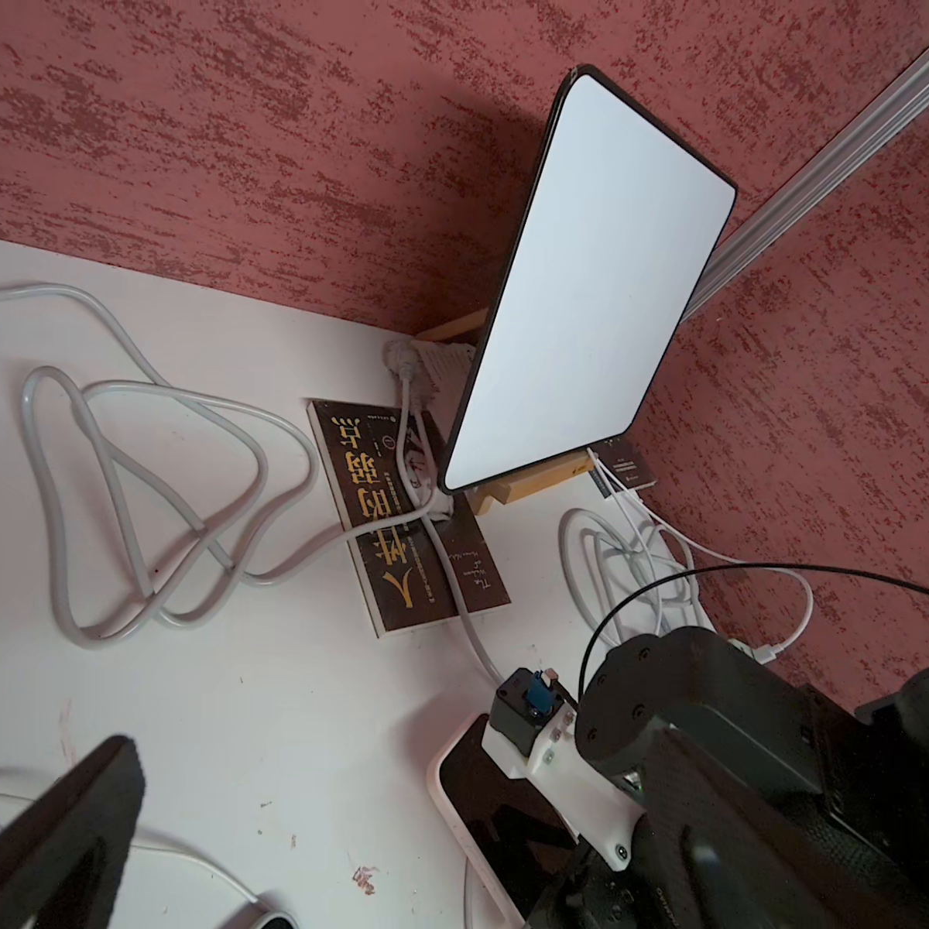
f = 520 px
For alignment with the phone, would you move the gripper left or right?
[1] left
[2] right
[2] right
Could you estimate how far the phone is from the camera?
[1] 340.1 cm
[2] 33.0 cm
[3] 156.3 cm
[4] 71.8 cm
[2] 33.0 cm
